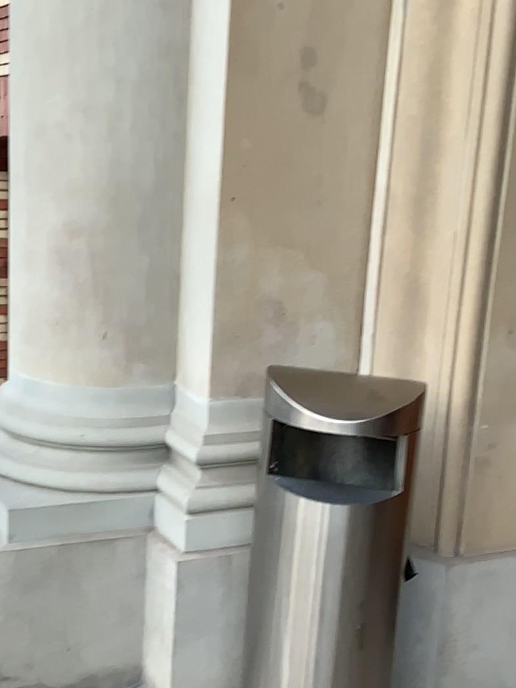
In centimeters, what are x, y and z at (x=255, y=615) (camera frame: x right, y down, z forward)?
(-1, 76, 291)

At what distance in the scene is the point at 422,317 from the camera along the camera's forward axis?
2.88m

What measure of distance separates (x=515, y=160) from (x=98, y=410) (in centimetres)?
133

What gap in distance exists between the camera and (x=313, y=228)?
2956mm

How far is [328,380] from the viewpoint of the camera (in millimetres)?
2492

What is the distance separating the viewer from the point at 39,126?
2930 millimetres

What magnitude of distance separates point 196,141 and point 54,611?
1.37 m

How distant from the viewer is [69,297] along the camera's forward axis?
2.95 meters

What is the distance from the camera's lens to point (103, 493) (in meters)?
2.94

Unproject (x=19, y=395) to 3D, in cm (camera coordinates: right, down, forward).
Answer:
(-71, 15, 308)

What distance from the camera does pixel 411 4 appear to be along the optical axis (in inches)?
109

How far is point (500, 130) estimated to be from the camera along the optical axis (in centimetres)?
275

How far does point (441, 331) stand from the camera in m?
2.84

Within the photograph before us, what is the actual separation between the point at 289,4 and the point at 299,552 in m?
1.43

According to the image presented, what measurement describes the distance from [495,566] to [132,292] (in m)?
1.30

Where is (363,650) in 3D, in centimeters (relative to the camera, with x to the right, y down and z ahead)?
(27, 78, 264)
